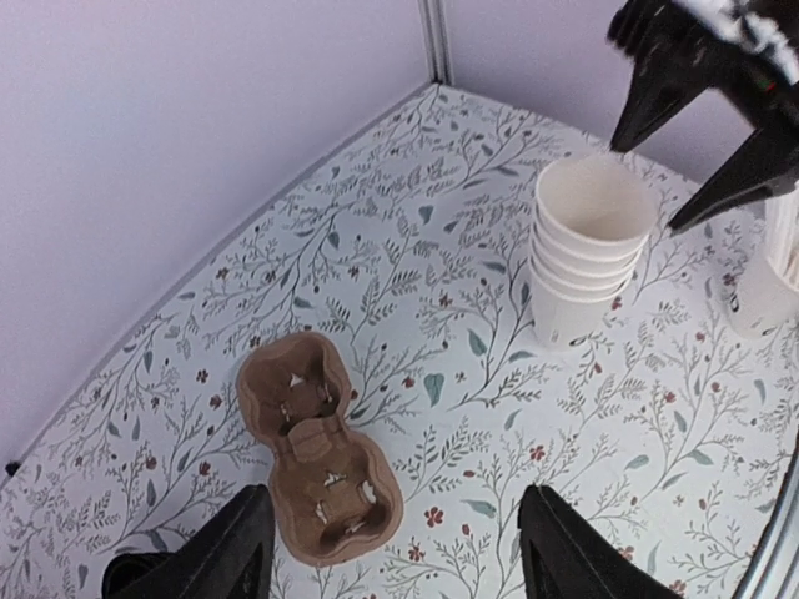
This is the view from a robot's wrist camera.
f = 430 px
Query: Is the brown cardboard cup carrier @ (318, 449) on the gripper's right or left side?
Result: It's left for the brown cardboard cup carrier @ (318, 449).
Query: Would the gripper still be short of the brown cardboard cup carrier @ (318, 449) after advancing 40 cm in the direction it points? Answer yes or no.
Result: no
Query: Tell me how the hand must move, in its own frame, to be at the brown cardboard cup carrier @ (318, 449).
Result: In the end effector's own frame, reaching the brown cardboard cup carrier @ (318, 449) takes a move of 6.5 cm left, 17.3 cm down and 18.3 cm forward.
